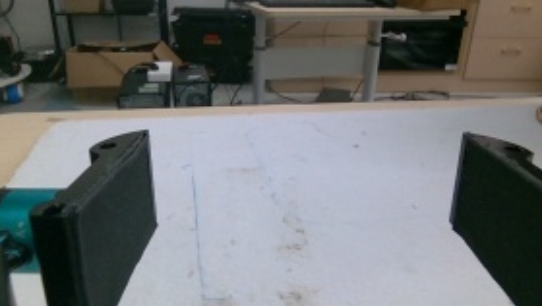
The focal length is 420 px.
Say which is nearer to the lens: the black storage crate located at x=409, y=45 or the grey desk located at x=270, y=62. The grey desk
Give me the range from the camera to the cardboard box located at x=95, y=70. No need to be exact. 95 inches
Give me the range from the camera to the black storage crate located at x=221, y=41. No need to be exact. 105 inches
